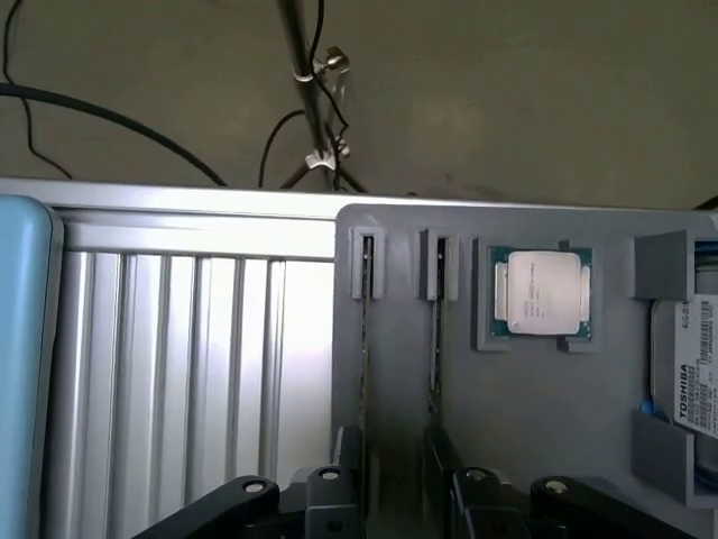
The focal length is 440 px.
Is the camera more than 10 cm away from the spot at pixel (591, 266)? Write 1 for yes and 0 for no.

1

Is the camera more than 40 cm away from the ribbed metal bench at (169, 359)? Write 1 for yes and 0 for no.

0

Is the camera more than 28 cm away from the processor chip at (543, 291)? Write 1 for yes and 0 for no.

0

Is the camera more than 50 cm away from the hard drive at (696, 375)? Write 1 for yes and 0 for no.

0

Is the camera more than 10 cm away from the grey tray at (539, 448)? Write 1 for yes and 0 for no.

1

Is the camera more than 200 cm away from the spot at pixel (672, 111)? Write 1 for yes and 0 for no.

0

